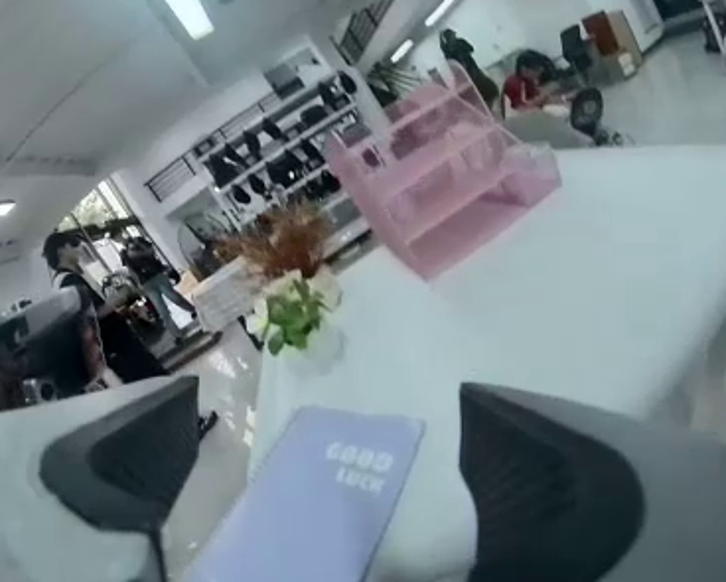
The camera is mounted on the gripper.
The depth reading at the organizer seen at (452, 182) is 0.42 metres.
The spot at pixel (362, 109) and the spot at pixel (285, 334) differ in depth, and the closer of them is the spot at pixel (285, 334).
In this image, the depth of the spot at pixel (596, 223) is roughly 0.35 metres.
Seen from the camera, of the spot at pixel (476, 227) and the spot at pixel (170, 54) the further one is the spot at pixel (170, 54).
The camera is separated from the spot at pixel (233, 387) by 2.39 metres.
